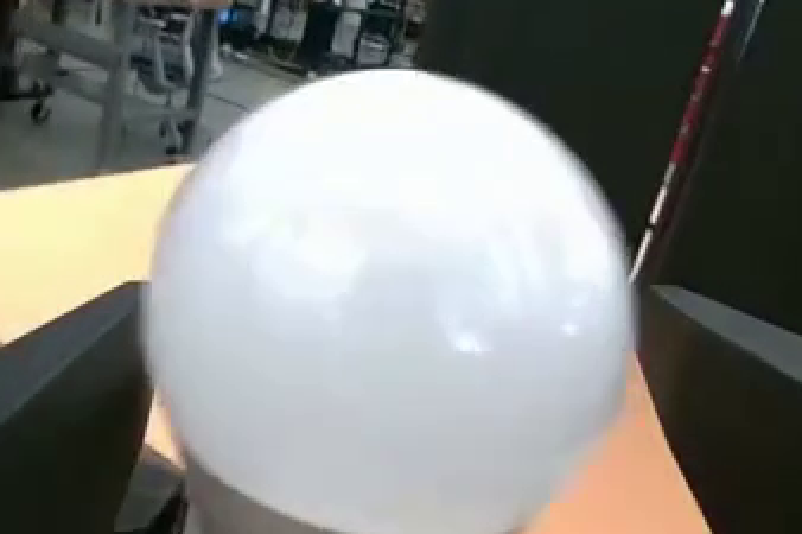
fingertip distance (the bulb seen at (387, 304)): 2.0 centimeters
